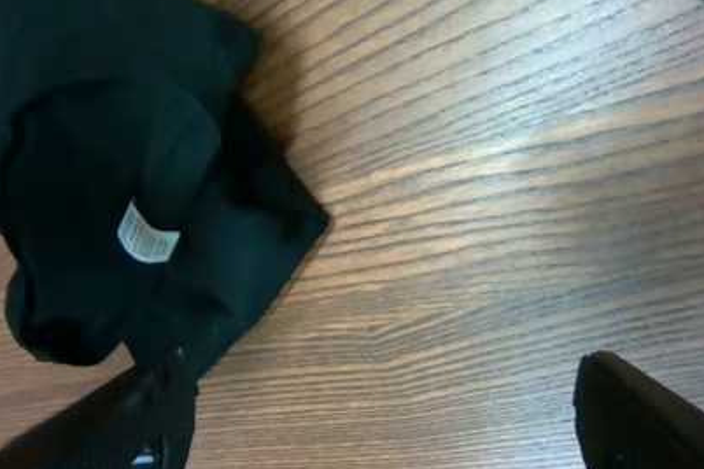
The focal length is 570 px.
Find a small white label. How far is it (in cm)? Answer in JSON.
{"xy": [149, 244], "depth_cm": 28.1}
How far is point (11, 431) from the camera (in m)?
0.416
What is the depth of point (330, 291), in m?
0.292
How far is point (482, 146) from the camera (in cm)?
25.0
